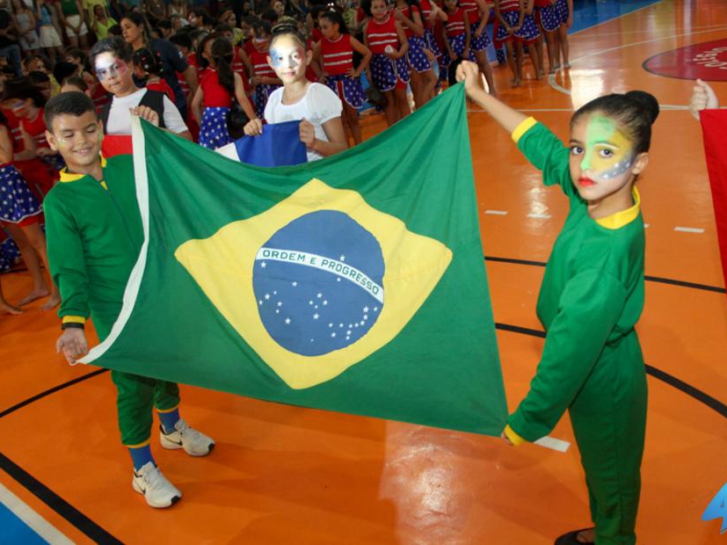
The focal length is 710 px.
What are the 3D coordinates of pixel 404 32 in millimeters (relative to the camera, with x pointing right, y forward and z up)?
(511, 8843, 2965)

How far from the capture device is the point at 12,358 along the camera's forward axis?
505 cm

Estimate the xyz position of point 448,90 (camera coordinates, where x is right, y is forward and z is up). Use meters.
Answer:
(0.32, 2.64, 0.67)

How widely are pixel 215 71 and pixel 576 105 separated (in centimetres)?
484

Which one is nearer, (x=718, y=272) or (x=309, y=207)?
(x=309, y=207)

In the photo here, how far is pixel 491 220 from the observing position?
5897 mm

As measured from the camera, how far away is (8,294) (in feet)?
20.6

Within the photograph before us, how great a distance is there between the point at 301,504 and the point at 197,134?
5.74 metres

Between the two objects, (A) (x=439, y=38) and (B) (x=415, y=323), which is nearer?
(B) (x=415, y=323)

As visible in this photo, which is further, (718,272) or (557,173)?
(718,272)

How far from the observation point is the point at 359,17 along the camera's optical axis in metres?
10.2

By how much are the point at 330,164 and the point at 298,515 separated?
1.54 m

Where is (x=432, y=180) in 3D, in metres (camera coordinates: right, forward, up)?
(0.25, 2.61, 0.34)

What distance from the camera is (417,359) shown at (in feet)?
8.64

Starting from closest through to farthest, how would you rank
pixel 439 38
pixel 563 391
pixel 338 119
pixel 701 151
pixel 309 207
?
pixel 563 391, pixel 309 207, pixel 338 119, pixel 701 151, pixel 439 38

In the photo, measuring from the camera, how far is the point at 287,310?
292 centimetres

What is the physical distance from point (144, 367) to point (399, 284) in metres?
1.15

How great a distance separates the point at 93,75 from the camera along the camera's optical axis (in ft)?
28.4

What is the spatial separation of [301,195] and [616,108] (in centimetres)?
131

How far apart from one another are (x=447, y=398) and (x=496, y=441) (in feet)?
3.31

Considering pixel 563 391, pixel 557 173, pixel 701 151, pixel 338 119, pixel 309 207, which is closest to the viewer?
pixel 563 391

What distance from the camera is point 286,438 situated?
12.2 feet

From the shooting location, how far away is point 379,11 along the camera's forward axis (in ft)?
27.8
